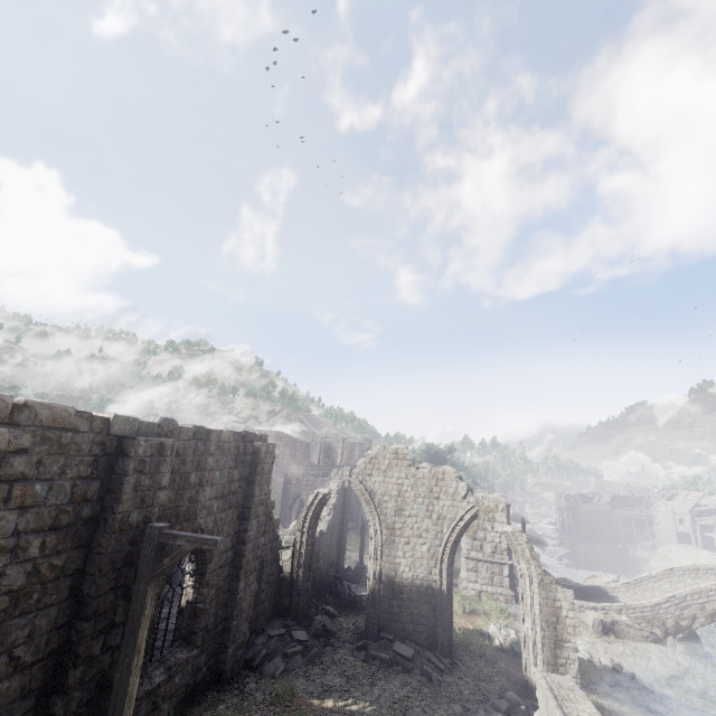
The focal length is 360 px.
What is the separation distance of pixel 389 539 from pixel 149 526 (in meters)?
10.6

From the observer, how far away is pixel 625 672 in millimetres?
16844

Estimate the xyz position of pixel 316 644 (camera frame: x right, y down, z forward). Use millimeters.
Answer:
(-1549, 10596, 13219)

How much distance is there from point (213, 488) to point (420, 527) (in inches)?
344

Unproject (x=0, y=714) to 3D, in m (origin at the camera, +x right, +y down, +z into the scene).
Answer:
(-5.43, 5.41, 5.43)

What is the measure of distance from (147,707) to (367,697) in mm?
6000

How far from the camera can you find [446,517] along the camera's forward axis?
14.8 metres

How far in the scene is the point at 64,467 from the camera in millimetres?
6297

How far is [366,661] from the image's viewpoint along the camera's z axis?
12.8 meters

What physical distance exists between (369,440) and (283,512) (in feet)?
101

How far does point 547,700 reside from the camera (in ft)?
27.7

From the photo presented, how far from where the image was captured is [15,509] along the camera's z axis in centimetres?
560

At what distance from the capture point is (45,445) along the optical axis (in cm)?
597

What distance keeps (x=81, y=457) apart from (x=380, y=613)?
12.9 metres

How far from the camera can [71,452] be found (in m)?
6.39

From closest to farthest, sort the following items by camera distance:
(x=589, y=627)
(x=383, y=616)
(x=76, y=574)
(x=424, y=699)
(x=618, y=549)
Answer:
(x=76, y=574) < (x=424, y=699) < (x=383, y=616) < (x=589, y=627) < (x=618, y=549)

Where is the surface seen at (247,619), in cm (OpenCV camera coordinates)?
(-369, 874, 1198)

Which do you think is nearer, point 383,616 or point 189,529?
point 189,529

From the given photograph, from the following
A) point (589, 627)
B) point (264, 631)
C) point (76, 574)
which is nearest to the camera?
point (76, 574)

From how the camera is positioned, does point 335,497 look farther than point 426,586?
Yes

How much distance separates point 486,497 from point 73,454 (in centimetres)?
2354

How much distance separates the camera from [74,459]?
6461 mm

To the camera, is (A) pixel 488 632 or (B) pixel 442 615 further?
(A) pixel 488 632
